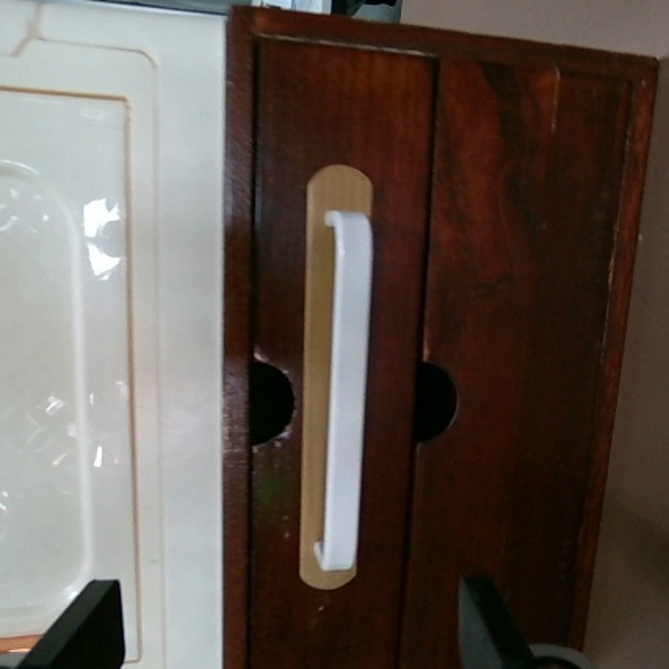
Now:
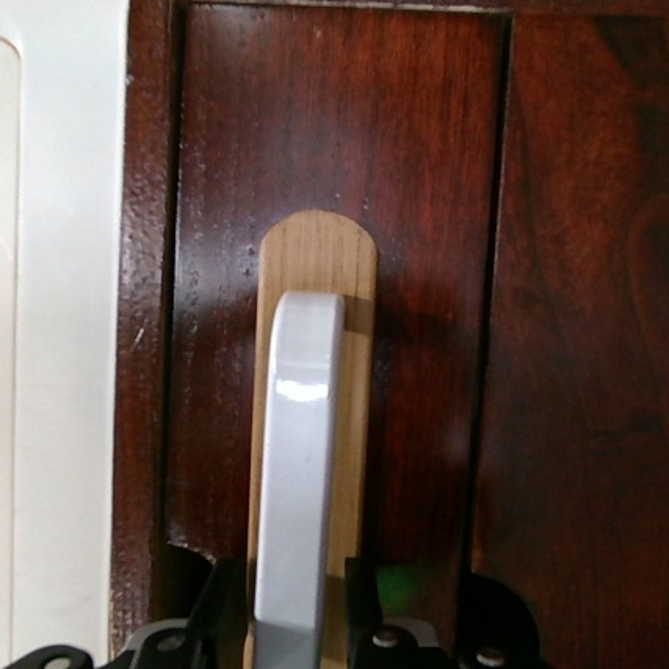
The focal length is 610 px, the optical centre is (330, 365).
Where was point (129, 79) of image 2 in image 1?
[228, 83]
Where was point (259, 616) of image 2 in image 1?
[332, 378]
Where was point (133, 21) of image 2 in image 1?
[230, 47]
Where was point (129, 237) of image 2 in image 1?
[230, 179]
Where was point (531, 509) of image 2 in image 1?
[452, 326]
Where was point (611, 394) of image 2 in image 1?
[490, 263]
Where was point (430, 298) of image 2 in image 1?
[399, 214]
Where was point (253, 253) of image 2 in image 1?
[302, 190]
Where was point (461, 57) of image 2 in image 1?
[415, 81]
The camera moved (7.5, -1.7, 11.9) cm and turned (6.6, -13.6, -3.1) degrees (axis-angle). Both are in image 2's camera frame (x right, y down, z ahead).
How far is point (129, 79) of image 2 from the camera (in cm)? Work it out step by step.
Match in image 1: (228, 83)
Lens distortion: small
Without the rotation = (228, 83) rotated by (-6.6, 13.6, 3.1) degrees = (388, 165)
Parallax in x = 388 - 129 = 259 px
Pixels from centre = 388 - 330 = 58 px
Depth = (focal length * move right - pixels from centre * move ahead) / parallax = (610 * 7.5 - 58 * 11.9) / 259 = (4575 - 690.2) / 259 = 3884.8 / 259 = 15.0 cm
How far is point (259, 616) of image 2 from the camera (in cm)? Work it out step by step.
Match in image 1: (332, 378)
Lens distortion: small
Without the rotation = (332, 378) rotated by (-6.6, 13.6, 3.1) degrees = (478, 455)
Parallax in x = 478 - 259 = 219 px
Pixels from centre = 478 - 330 = 148 px
Depth = (focal length * move right - pixels from centre * move ahead) / parallax = (610 * 7.5 - 148 * 11.9) / 219 = (4575 - 1761.2) / 219 = 2813.8 / 219 = 12.8 cm
